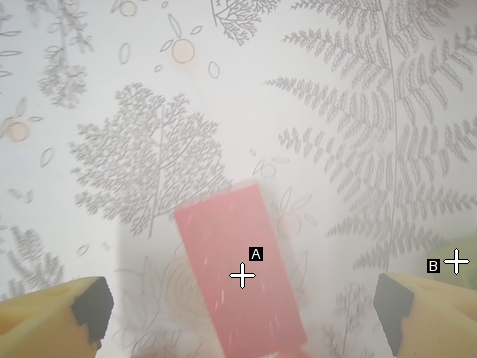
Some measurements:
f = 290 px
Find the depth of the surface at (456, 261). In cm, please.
approx. 11.4 cm
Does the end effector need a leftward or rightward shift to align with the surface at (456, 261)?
right
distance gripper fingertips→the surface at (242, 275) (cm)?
approx. 1.0 cm
